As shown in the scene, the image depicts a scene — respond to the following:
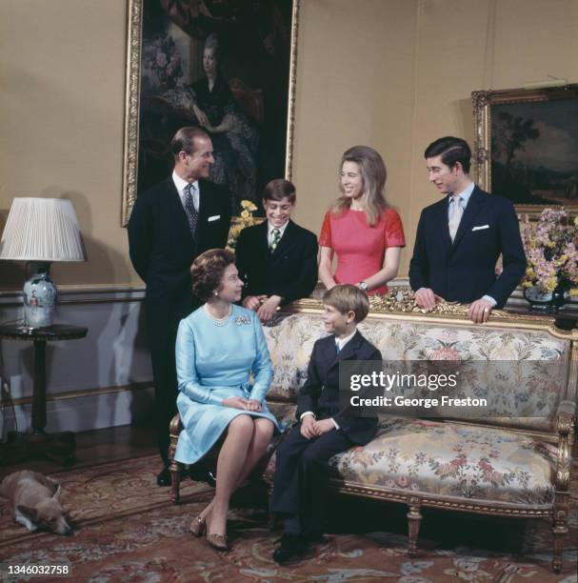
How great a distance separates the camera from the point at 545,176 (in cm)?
678

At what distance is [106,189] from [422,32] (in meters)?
3.57

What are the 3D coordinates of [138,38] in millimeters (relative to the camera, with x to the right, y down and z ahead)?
(-1052, -1768, 5793)

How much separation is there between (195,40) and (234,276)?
2.89m

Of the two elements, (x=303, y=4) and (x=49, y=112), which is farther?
(x=303, y=4)

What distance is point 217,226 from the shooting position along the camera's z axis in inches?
188

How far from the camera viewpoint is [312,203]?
7.22 m

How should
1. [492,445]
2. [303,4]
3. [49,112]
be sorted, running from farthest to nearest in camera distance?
1. [303,4]
2. [49,112]
3. [492,445]

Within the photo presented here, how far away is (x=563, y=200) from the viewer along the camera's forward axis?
670 cm

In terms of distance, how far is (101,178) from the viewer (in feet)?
18.9

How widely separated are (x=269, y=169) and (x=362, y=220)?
2405mm

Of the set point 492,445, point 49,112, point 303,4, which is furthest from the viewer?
point 303,4

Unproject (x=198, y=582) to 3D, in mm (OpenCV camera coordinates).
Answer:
(-357, 1148, 3270)

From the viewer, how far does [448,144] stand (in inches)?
164

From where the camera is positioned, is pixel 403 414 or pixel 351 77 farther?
pixel 351 77

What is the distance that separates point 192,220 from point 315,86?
291cm

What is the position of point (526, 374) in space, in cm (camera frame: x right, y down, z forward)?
(117, 41, 409)

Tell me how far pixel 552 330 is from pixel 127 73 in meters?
3.42

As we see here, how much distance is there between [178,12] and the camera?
604 centimetres

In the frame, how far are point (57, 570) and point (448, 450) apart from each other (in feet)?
5.63

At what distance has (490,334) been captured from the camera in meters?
4.18

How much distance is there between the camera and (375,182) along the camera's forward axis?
448 cm

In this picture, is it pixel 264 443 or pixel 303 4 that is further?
pixel 303 4
